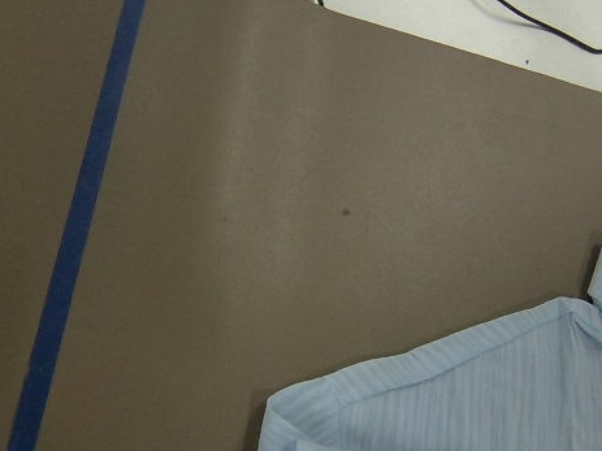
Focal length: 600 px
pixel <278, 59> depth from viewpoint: 31.9 cm
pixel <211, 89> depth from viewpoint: 30.2 cm
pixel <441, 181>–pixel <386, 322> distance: 8.5 cm
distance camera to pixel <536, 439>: 28.8 cm
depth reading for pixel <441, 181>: 32.2 cm
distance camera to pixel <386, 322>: 28.7 cm
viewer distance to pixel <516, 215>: 32.9 cm
